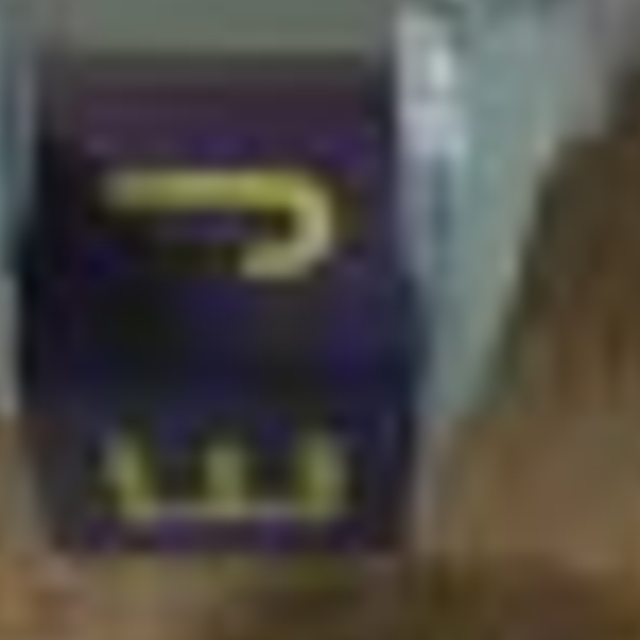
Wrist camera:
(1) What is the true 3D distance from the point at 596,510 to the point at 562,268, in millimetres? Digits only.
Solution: 84
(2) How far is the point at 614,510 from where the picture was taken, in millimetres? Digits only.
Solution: 218
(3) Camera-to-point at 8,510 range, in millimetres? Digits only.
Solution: 215
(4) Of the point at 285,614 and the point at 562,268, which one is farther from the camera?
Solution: point at 562,268
